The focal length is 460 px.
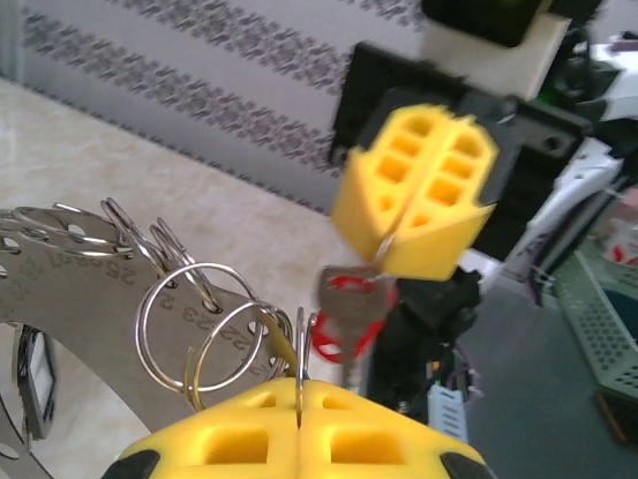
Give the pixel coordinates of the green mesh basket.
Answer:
[627,327]

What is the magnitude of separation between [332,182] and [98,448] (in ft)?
1.868

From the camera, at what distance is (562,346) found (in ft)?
2.355

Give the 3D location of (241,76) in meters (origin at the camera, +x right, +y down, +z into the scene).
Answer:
(-0.128, -0.269, 0.744)

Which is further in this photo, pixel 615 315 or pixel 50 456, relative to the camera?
pixel 615 315

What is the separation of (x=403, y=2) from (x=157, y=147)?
44.2 cm

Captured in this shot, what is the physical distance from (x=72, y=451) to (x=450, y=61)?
14.98 inches

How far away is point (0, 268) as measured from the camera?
11.4 cm

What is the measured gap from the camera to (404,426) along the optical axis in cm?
7.3

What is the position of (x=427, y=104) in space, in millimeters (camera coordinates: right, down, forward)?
(41, -51, 174)

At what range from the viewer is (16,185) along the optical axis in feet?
1.813

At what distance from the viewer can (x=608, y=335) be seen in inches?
26.61

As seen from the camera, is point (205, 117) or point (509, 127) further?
point (205, 117)

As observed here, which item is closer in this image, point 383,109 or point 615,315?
point 383,109

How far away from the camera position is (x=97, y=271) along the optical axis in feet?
0.357

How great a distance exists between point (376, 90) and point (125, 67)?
2.348 feet

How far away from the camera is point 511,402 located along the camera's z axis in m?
0.579

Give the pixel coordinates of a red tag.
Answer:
[368, 337]

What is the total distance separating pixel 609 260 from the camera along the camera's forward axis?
30.05 inches
